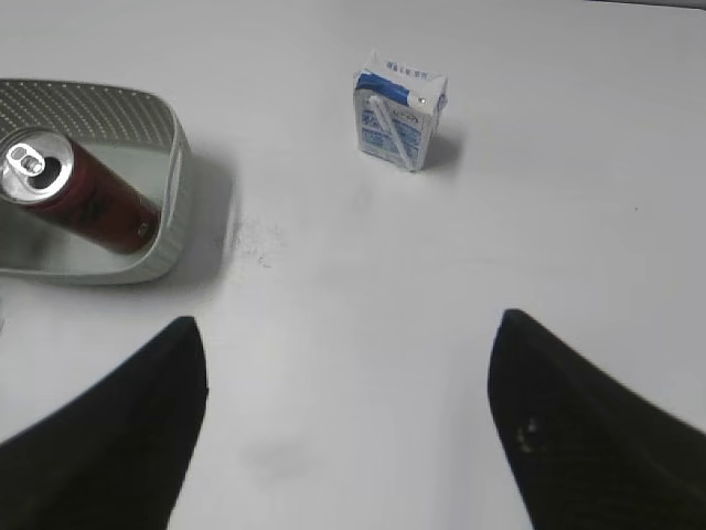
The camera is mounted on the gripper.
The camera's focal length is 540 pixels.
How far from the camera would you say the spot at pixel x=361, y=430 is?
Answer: 45 centimetres
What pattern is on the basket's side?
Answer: Rows of small holes or dots.
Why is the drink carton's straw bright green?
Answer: It isn't green; the straw is white.
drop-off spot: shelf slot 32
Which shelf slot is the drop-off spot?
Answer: Slot 32.
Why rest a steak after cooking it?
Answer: Resting lets the juices settle back into the meat so fewer run out when it is cut.
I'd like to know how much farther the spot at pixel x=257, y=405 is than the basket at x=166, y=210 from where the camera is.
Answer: 7 centimetres
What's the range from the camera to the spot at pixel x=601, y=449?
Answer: 8 centimetres
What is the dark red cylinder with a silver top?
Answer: It is a drink can.
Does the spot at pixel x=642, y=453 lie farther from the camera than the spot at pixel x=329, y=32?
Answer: no
